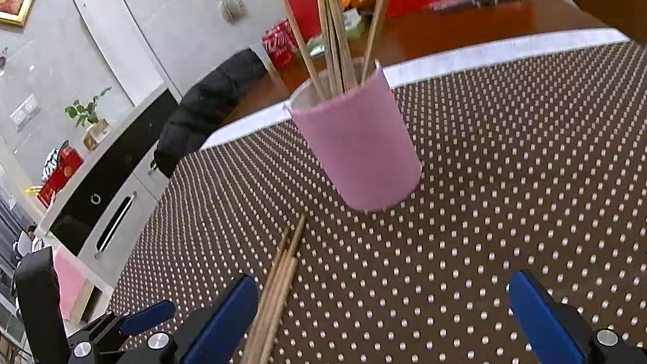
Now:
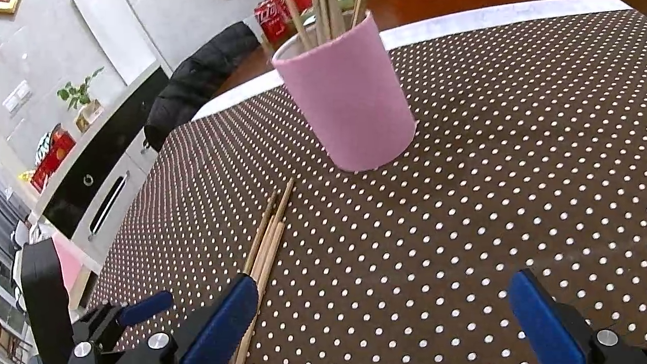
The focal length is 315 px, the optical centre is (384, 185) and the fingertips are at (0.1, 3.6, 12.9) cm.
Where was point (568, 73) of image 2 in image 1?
[565, 113]
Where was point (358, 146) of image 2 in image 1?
[367, 188]
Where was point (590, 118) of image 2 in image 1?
[584, 159]
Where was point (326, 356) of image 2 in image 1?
out of view
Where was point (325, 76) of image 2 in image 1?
[337, 126]
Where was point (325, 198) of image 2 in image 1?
[336, 235]
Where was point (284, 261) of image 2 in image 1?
[299, 294]
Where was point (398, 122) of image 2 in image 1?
[404, 166]
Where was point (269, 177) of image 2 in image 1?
[282, 213]
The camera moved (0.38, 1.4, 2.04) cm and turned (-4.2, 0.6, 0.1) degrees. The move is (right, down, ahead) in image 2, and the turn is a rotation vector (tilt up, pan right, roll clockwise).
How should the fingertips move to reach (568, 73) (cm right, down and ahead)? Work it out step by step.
In image 1: (565, 113)
Lens distortion: too large to triangulate
Depth by eye ~ 24.4 cm
Right of the camera ~ 17.3 cm
Down from the camera ~ -10.5 cm
Offset = (right, down, depth) - fingertips = (17.3, -10.5, 24.4) - (0.1, 3.6, 12.9) = (17.2, -14.1, 11.5) cm
Between the fingers? no
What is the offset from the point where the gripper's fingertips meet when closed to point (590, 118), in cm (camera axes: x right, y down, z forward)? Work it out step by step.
In image 1: (584, 159)
Lens distortion: too large to triangulate
Depth by eye ~ 20.1 cm
Right of the camera ~ 15.9 cm
Down from the camera ~ -5.2 cm
Offset = (right, down, depth) - fingertips = (15.9, -5.2, 20.1) - (0.1, 3.6, 12.9) = (15.8, -8.8, 7.2) cm
Between the fingers? no
